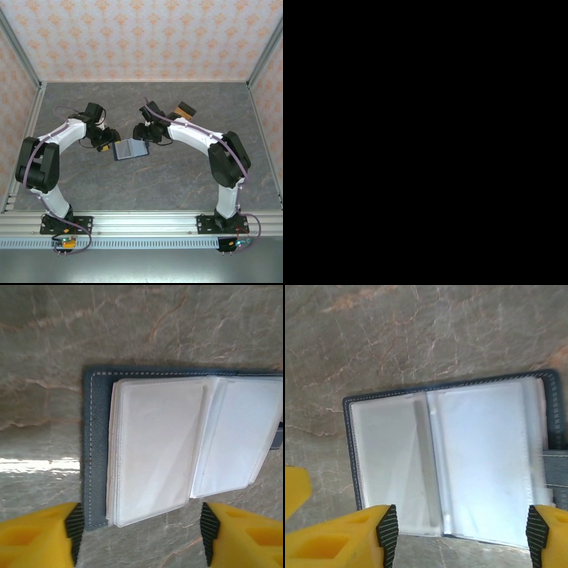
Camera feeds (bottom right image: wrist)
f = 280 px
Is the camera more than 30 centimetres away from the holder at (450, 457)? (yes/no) no
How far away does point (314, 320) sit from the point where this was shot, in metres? around 0.233 metres
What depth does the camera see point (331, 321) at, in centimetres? around 22.3 centimetres
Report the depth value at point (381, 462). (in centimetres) around 20.3 centimetres
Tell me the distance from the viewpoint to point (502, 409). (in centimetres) around 14.9 centimetres
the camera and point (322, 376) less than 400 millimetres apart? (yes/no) yes
